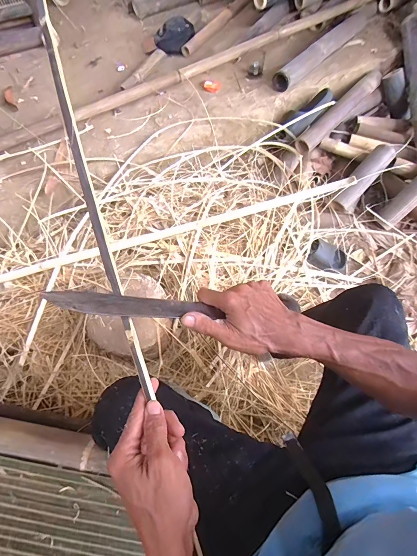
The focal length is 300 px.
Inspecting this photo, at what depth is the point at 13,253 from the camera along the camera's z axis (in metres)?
1.069

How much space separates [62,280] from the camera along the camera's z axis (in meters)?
1.039

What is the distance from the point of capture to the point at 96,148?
107.8 cm

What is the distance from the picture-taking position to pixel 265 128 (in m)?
1.219

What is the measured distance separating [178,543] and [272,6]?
1680 millimetres

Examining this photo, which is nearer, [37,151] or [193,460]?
[193,460]

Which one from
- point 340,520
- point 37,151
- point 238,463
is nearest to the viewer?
point 340,520

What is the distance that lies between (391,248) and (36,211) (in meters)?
1.311

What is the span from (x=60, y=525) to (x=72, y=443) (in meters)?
0.124

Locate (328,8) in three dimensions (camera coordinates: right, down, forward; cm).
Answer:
(51.3, -115.6, 127.4)

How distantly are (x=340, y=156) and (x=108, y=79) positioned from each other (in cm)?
101.9

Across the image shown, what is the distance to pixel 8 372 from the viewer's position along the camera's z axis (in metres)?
0.940

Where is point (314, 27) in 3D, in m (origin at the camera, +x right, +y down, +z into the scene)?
(0.461, -1.092, 1.294)

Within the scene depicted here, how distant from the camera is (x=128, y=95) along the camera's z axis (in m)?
1.095

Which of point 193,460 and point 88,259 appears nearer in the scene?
point 193,460

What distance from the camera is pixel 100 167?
3.496ft

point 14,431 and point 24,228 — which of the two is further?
point 24,228

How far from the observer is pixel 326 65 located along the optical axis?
1.182 meters

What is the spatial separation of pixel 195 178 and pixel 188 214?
0.553 ft

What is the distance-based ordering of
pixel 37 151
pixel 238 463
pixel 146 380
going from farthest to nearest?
1. pixel 37 151
2. pixel 238 463
3. pixel 146 380

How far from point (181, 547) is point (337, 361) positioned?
24.8 cm

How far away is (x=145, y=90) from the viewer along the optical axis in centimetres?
111.5

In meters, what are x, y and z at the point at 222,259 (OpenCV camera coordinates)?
(0.049, -0.062, 1.019)
